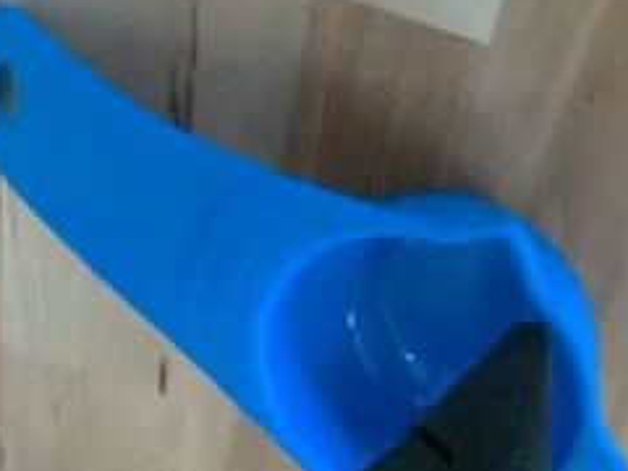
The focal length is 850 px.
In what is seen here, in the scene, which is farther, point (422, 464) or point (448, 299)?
point (448, 299)

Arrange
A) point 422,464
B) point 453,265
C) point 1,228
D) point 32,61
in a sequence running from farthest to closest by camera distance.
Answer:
point 1,228, point 32,61, point 453,265, point 422,464

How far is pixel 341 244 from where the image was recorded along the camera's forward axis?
0.143 m

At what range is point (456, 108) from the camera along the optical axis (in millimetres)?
153

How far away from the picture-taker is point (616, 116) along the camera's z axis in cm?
14.3

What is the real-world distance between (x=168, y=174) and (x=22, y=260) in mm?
64

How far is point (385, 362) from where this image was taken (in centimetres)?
15.7

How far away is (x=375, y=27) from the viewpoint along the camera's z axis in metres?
0.151

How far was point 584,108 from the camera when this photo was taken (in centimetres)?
14.4

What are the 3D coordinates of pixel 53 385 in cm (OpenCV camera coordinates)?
(-5.8, 3.5, 21.8)

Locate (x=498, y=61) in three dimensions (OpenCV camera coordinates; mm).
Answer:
(32, -31, 146)

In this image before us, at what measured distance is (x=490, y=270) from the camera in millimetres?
136

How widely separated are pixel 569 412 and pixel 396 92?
0.064 m

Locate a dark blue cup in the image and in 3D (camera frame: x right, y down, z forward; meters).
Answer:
[328, 351], at (0.003, 0.021, 0.156)

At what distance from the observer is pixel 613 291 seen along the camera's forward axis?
15.9 cm

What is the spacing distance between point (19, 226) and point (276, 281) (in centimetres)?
7.4

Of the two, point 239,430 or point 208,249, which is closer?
point 208,249
